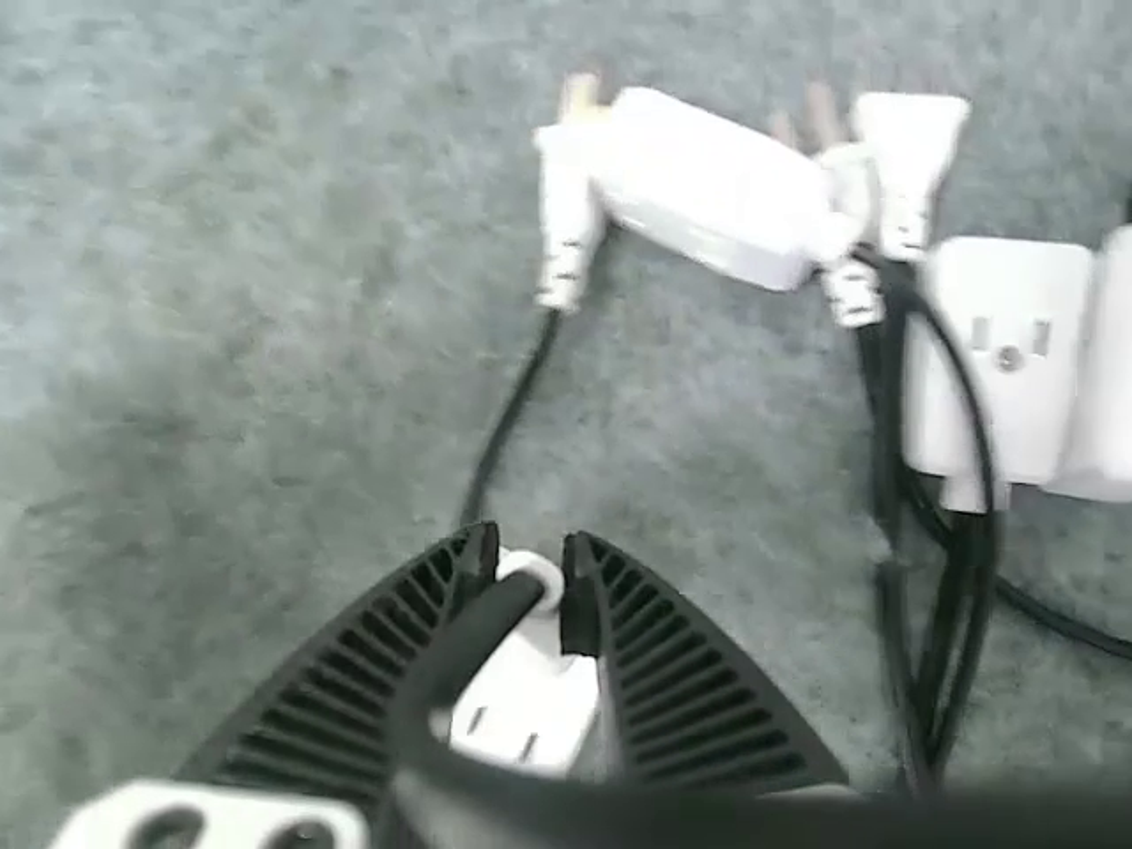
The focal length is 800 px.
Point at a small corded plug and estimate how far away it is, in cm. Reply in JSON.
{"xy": [572, 211], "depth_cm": 18.3}
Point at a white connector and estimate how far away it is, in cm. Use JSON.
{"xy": [910, 131], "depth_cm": 18.1}
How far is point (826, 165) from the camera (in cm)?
18.1
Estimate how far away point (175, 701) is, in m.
0.194
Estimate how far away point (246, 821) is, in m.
0.071
